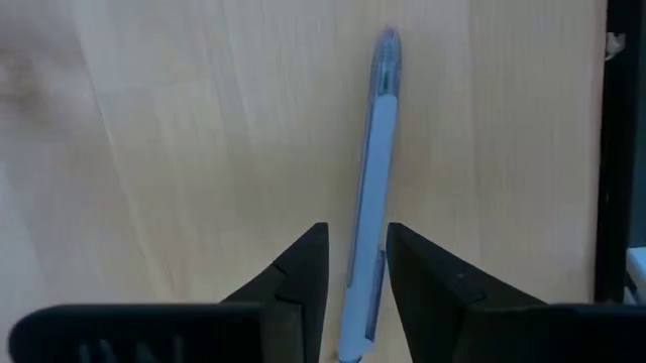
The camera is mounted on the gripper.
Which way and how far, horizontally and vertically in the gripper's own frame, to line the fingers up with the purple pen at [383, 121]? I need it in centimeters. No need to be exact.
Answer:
right by 1 / up by 4
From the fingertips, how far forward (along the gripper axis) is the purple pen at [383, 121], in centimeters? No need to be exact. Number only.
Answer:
3
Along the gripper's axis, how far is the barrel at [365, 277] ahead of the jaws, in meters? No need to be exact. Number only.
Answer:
0.02
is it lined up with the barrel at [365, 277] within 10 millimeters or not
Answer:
No.
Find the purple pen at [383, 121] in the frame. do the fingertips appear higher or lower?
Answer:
Lower.
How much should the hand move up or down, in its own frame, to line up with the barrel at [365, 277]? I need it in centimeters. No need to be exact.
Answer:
down by 3
